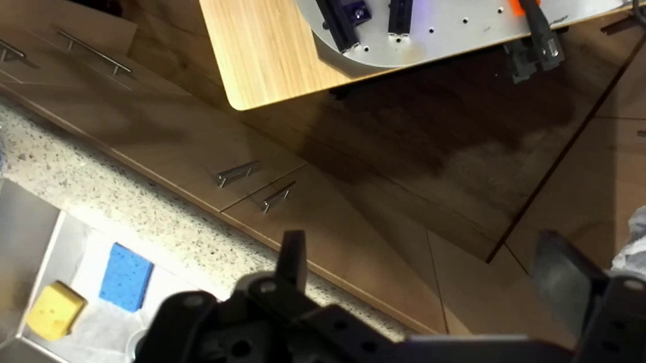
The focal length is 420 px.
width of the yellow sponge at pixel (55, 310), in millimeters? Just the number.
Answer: 82
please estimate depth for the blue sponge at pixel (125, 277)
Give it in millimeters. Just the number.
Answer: 738
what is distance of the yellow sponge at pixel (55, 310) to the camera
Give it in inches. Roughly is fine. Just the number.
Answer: 30
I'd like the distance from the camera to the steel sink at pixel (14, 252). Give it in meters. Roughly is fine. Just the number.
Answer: 0.68
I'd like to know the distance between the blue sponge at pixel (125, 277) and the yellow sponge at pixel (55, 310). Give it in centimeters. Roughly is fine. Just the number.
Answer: 16
